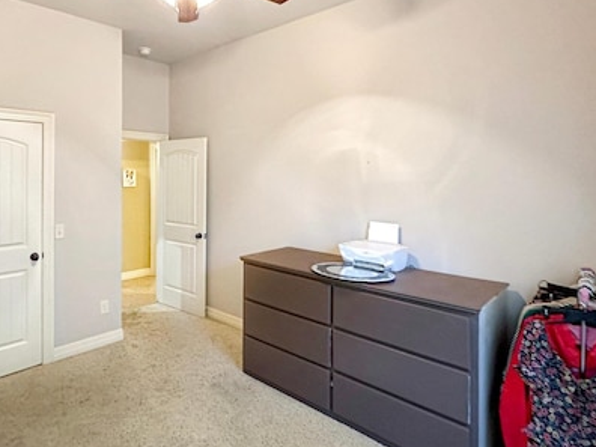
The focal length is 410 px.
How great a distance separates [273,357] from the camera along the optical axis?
326cm

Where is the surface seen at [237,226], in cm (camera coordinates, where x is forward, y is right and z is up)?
(439, -67, -2)

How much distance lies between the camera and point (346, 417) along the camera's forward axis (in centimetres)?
290

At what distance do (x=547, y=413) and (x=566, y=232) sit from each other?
3.31 ft

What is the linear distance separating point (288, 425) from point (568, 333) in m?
1.66

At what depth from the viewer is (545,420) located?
88.3 inches

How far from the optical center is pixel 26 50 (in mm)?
2975

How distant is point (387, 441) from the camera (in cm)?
274

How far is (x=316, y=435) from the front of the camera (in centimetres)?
279

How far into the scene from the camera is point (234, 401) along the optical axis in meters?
3.08

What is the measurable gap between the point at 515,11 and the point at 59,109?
347 cm

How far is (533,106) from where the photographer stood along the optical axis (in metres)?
2.68

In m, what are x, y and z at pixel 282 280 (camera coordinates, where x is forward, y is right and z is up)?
(3.14, -0.14, -0.40)

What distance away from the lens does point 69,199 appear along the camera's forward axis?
11.2 ft

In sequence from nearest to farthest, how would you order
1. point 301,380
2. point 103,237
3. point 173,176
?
1. point 301,380
2. point 103,237
3. point 173,176

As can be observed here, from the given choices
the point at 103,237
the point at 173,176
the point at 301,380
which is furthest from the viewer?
the point at 173,176

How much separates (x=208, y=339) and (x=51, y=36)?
3124mm

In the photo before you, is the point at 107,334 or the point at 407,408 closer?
the point at 407,408

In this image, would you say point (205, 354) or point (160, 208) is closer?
point (205, 354)

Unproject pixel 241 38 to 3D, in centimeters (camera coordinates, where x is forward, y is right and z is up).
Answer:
(408, -60, 193)

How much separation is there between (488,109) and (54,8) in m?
3.45

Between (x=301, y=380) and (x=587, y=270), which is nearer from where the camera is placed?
(x=587, y=270)

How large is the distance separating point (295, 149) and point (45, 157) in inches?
86.7
